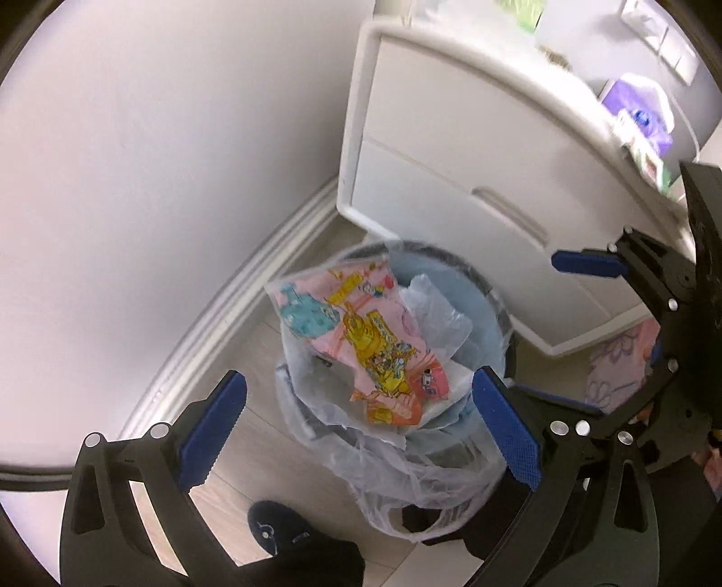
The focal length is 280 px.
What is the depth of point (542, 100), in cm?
12.9
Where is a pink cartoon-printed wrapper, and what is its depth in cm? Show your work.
Pixel: (361, 334)
Endpoints: (323, 270), (409, 428)
Size in the image = √((409 − 323)² + (428 − 270)²) = 180 px
True size ≈ 17.4 cm
Distance = focal length × true size / size in the image = 280 × 17.4 / 180 = 27.1 cm
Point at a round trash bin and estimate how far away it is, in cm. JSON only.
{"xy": [491, 297], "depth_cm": 30.1}
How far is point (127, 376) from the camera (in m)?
0.289
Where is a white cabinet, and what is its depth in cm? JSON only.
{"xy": [474, 149], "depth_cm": 20.3}
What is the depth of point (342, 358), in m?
0.233
